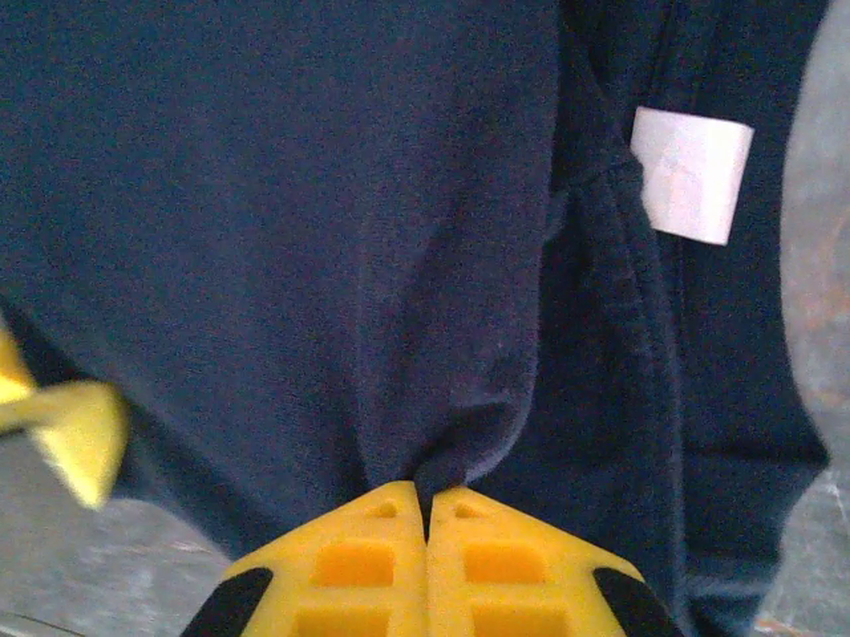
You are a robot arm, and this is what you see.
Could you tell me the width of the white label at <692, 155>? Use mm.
20 mm wide.
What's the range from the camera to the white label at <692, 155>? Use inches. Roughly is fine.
It's about 4 in away.
